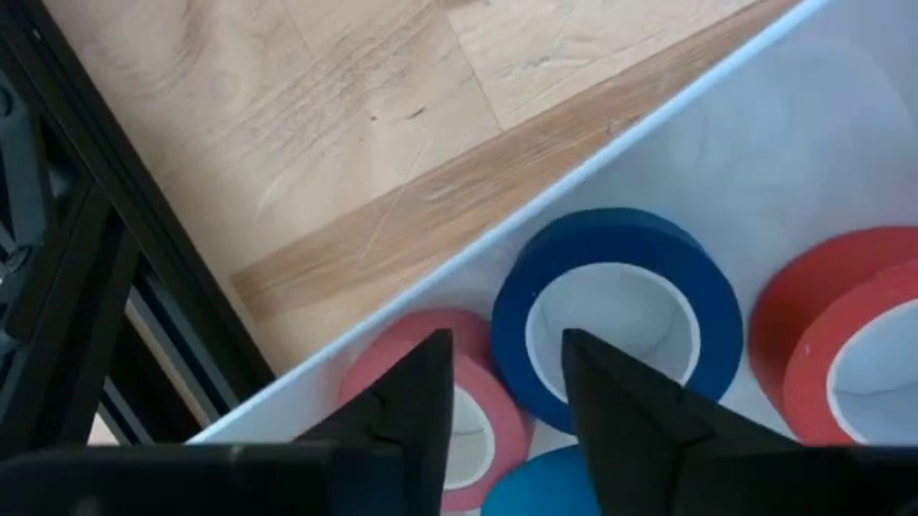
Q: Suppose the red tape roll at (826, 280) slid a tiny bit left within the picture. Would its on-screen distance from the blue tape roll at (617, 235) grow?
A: no
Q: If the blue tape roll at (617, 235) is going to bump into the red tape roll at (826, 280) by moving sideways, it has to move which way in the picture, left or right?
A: right
